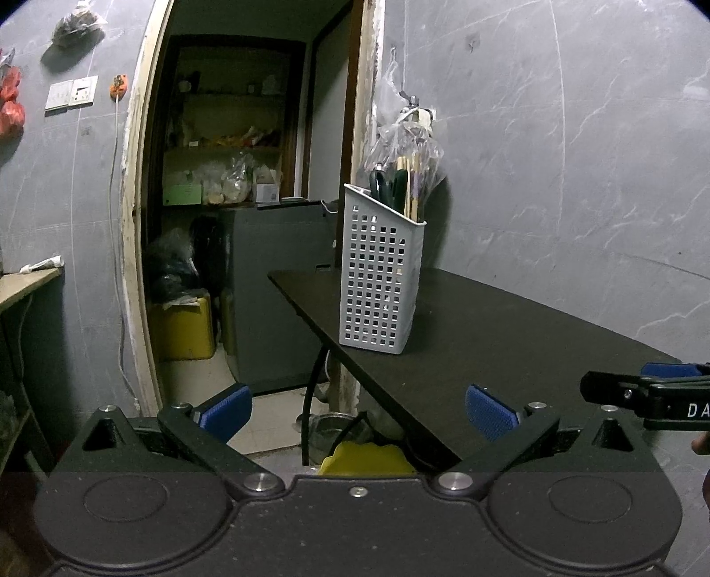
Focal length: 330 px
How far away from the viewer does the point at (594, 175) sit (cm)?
45.9 centimetres
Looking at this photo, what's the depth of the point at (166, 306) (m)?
1.526 metres
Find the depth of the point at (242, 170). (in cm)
192.2 centimetres
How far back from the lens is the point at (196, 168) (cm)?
178.9 centimetres
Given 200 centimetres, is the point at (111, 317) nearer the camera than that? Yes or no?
Yes
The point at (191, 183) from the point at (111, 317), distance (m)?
1.337 metres
